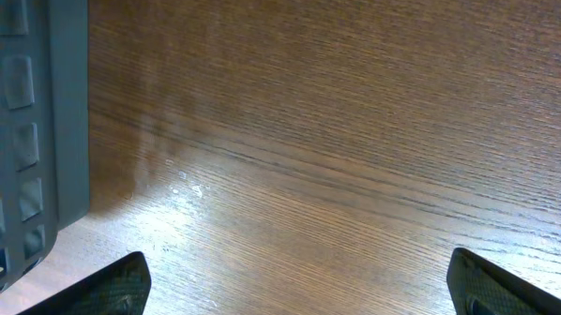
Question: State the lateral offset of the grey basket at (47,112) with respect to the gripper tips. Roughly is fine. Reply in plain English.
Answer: Something like 0.15 meters to the left.

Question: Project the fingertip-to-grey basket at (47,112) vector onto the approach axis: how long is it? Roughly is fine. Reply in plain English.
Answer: Estimated 0.10 meters.

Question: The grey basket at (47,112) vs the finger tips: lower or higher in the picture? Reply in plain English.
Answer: The grey basket at (47,112) is higher in the picture.

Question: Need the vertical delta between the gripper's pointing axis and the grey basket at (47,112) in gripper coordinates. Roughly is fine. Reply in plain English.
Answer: That's 0.02 meters up, gripper frame.

